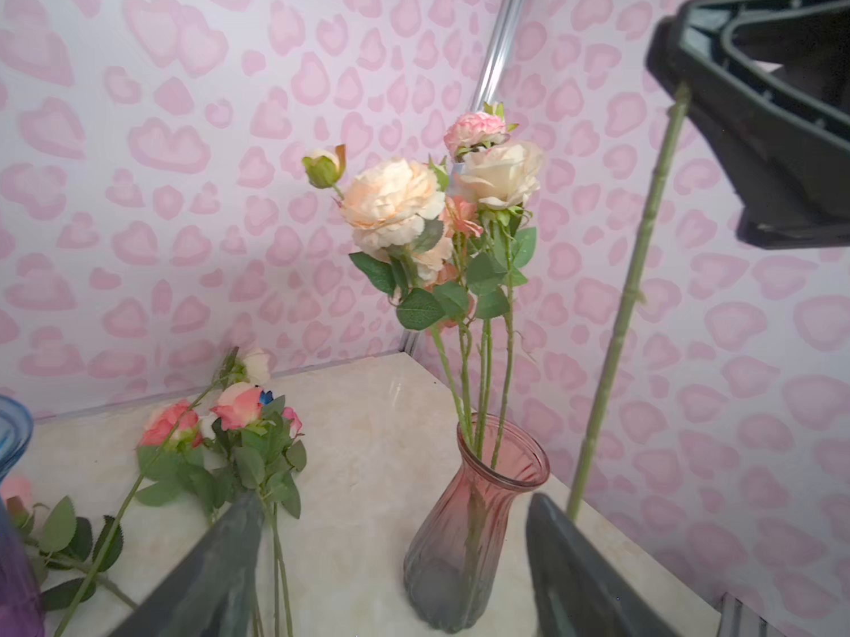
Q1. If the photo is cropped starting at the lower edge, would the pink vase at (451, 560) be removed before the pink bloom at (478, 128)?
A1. yes

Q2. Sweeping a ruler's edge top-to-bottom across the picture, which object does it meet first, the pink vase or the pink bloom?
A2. the pink bloom

